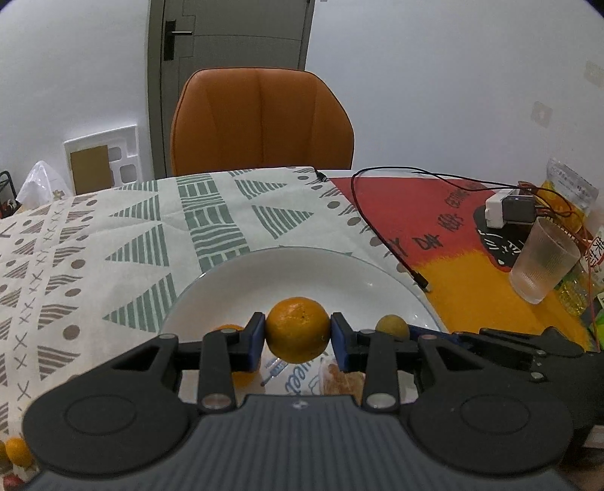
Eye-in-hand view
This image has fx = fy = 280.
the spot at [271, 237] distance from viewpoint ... 12.3 in
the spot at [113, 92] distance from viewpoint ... 41.9 in
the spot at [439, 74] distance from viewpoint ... 26.7 in
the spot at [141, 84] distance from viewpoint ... 43.8 in
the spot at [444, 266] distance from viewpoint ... 13.1 in
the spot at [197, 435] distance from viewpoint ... 1.8 in
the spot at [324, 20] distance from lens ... 43.8 in
